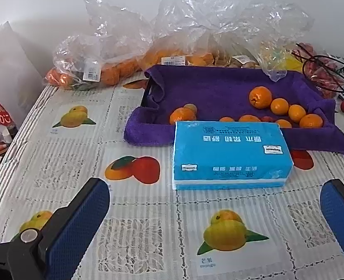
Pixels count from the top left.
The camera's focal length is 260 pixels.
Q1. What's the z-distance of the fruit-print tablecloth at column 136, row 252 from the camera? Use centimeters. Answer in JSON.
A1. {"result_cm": 27.8}

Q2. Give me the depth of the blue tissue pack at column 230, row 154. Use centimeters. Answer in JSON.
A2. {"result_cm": 31.5}

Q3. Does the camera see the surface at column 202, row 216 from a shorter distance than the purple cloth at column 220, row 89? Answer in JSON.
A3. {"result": true}

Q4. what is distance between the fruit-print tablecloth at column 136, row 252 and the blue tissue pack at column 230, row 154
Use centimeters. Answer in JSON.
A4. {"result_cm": 16.7}

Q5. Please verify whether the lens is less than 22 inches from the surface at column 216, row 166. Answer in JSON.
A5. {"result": true}

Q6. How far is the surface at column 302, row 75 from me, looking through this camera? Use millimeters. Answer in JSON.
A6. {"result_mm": 503}

